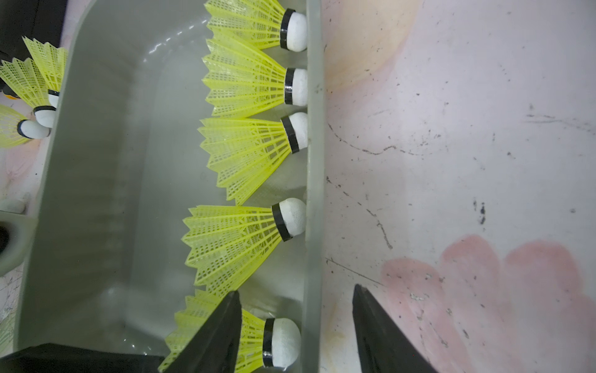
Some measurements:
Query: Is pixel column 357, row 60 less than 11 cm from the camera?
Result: No.
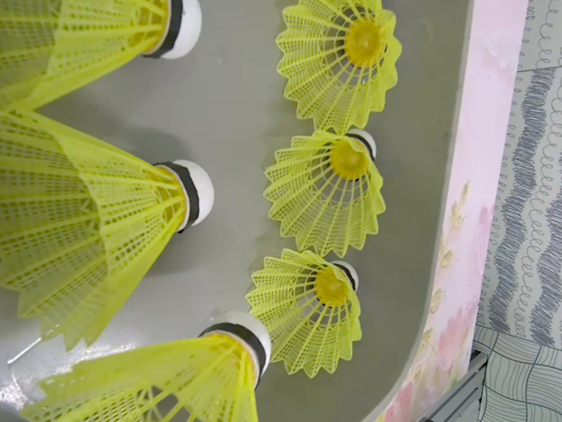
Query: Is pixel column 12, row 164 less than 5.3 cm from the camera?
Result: No.
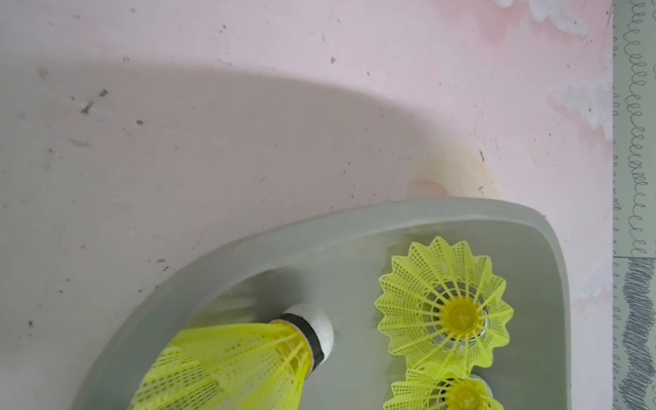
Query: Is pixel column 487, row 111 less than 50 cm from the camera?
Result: Yes.
